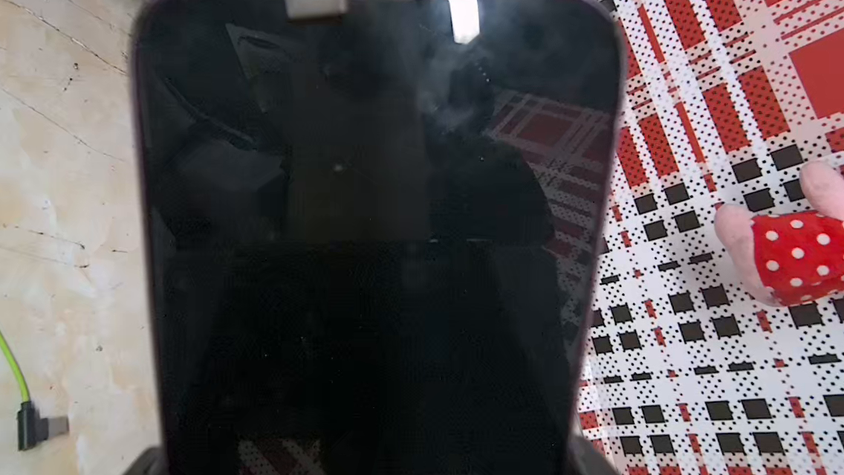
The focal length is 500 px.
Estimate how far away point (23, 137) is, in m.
0.28
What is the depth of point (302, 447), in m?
0.08
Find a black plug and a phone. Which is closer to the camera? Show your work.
Black plug: at (39, 428), depth: about 24.3 cm
Phone: at (376, 156), depth: about 7.7 cm
Compare the depths: 7.7 < 24.3
Closer: phone
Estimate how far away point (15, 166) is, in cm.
27.4
